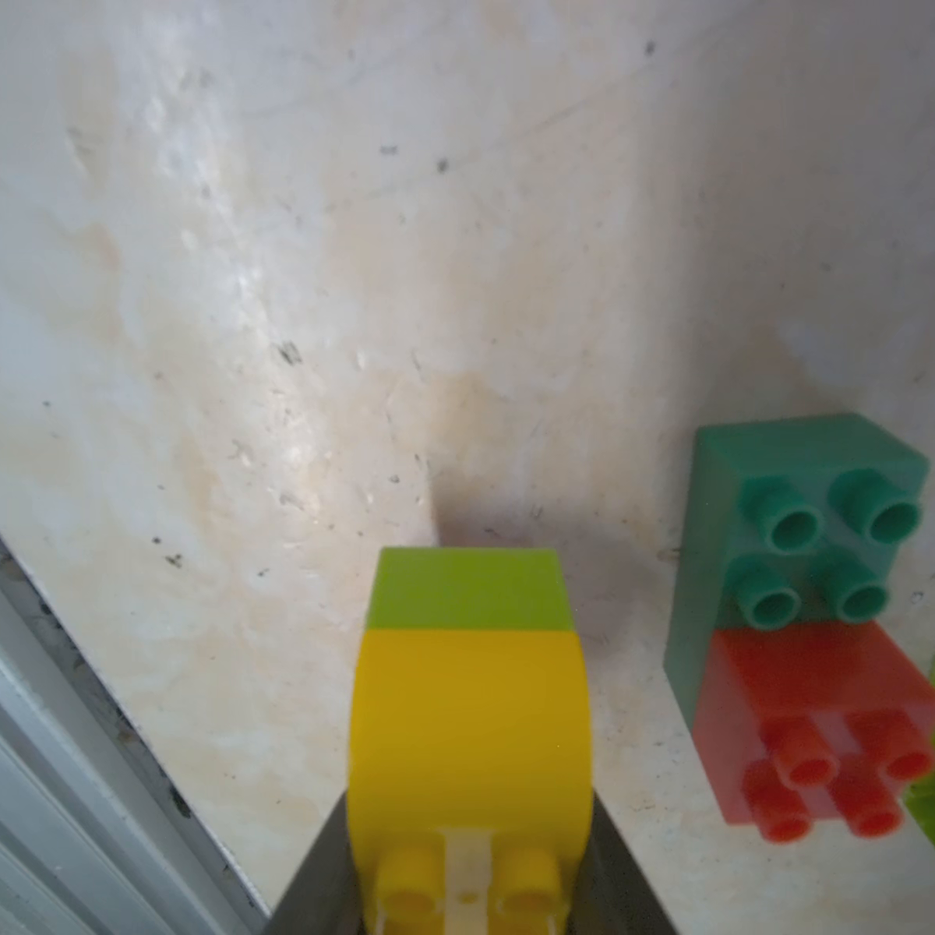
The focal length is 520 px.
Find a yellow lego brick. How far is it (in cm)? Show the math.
Pixel: (467, 800)
Opposite edges: (349, 781), (590, 781)
Apparent span = 590 - 349 = 241 px
Real span ≈ 3.3 cm
Distance = focal length × real span / apparent span = 520 × 3.3 / 241 = 7.1 cm
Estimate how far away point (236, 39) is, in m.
0.073
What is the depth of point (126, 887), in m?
0.186
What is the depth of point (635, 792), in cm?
15.9
